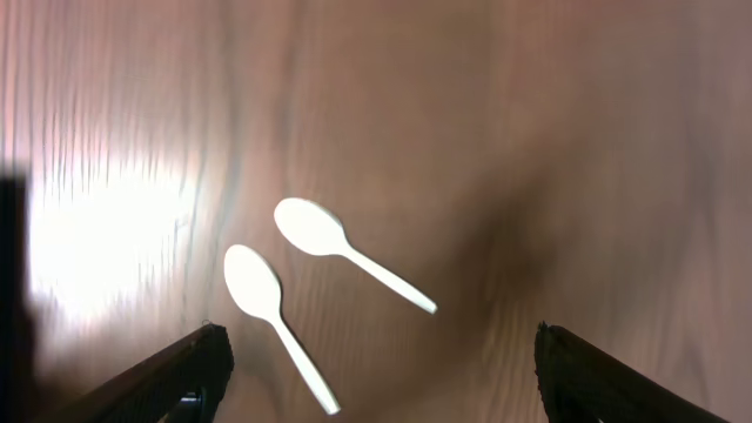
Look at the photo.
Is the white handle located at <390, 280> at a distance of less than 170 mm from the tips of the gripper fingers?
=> no
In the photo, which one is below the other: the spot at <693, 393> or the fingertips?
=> In the photo, the spot at <693, 393> is below the fingertips.
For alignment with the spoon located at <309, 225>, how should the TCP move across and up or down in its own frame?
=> Move the gripper 59 mm left and 82 mm down.
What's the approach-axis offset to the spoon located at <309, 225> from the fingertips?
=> Roughly 218 mm ahead of the tips.
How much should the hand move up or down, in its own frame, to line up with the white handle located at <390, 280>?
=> It's 135 mm down in the gripper's frame.
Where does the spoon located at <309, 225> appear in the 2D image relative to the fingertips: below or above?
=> In the 2D image, the spoon located at <309, 225> is above the fingertips.
